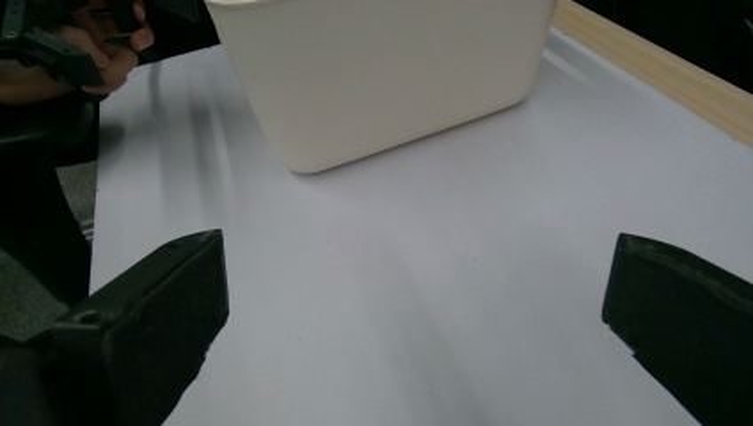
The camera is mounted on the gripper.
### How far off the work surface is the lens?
about 23.1 centimetres

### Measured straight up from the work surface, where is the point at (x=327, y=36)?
about 11.8 centimetres

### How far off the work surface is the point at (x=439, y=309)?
about 0.0 centimetres

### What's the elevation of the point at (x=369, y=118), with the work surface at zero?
about 4.7 centimetres

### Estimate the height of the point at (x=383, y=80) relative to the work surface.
about 7.6 centimetres

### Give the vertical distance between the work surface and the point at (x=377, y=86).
about 7.3 centimetres

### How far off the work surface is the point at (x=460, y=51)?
about 8.1 centimetres

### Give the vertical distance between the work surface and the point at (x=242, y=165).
about 0.0 centimetres

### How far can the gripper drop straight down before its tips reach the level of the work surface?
about 13.8 centimetres

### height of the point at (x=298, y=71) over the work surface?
about 10.0 centimetres

